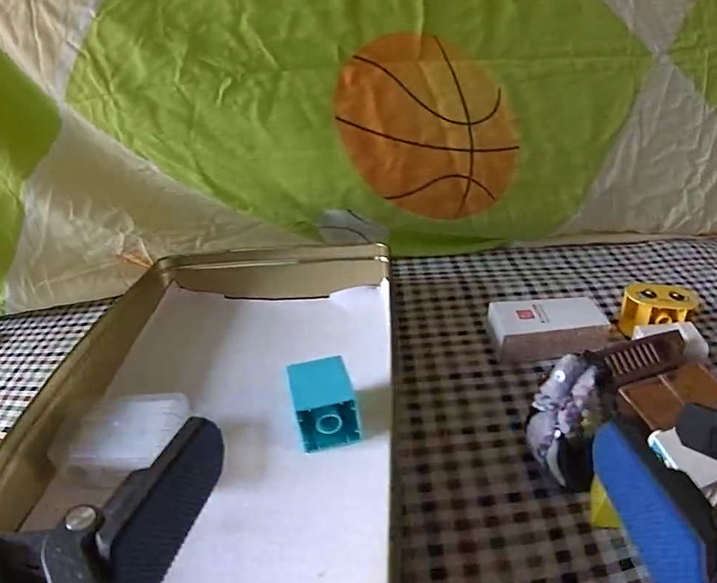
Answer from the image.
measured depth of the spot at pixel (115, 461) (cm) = 19
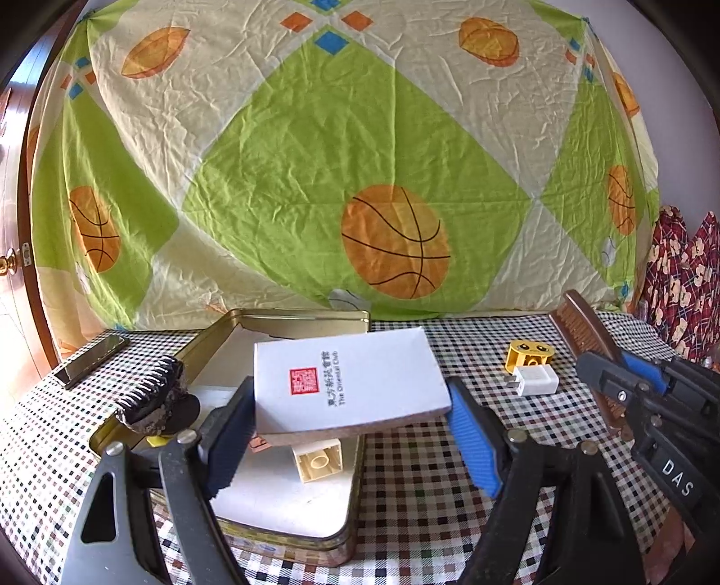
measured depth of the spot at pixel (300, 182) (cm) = 33
